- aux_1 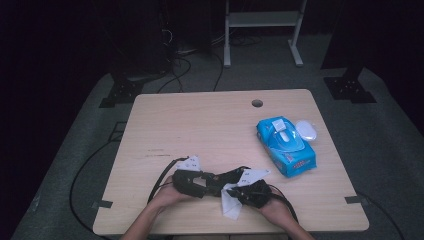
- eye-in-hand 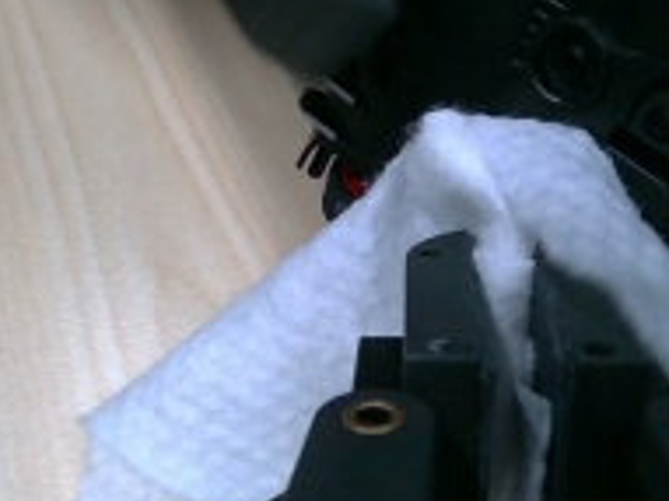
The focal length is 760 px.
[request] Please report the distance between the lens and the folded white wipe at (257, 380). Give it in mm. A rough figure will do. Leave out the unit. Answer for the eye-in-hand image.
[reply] 109
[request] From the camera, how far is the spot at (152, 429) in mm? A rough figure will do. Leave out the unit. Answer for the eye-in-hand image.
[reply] 110
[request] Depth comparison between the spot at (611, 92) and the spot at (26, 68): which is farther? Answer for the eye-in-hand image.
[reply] spot at (26, 68)
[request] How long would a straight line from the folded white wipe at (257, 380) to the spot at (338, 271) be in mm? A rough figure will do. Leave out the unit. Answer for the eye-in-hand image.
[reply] 19
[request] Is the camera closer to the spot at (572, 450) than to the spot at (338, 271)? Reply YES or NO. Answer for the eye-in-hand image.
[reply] YES
